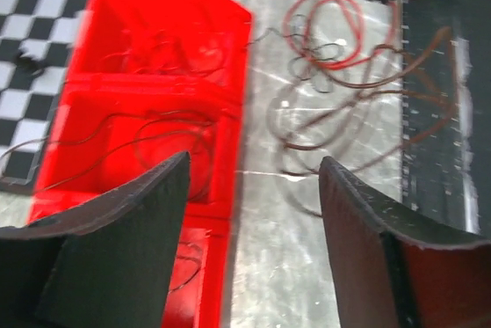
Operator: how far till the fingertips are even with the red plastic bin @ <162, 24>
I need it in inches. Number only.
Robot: 11.3
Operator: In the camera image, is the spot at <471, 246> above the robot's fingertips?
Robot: no
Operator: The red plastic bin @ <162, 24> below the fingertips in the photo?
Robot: no
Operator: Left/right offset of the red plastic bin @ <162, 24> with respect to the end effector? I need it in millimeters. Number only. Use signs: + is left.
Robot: +129
